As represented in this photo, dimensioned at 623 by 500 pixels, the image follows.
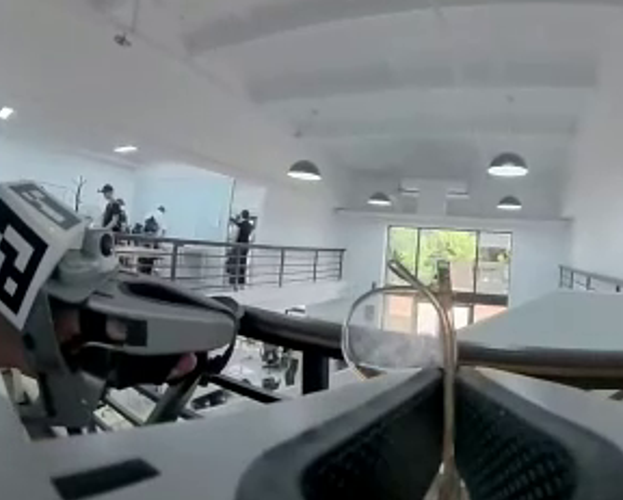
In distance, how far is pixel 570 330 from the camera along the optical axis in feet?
5.207

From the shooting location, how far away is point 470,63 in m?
3.319

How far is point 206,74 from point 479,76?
4195mm

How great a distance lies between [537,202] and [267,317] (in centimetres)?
589.6

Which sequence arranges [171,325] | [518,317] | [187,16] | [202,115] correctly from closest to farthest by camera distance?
[171,325] < [518,317] < [187,16] < [202,115]

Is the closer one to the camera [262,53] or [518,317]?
[518,317]

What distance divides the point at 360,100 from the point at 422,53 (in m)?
1.297

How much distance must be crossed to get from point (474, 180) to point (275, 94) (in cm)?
374.5

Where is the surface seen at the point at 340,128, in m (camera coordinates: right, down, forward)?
(0.402, -2.017, 5.379)

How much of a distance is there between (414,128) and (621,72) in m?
3.225

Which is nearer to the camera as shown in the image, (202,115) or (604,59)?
(604,59)

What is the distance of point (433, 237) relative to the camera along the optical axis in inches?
231.66

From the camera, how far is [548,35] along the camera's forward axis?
235.0 cm

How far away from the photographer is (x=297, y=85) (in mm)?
4780

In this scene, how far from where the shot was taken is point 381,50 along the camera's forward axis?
356.9 cm

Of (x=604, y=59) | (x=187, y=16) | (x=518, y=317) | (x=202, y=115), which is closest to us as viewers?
(x=518, y=317)

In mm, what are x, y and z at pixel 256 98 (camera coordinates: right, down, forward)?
(-1017, -2394, 5287)

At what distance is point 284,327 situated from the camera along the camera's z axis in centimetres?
87.0

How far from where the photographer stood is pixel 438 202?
546.2cm

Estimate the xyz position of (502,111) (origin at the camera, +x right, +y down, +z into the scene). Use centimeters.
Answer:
(265.8, -203.2, 389.3)

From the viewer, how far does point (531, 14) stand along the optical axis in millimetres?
2165

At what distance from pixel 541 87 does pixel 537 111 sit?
745 millimetres
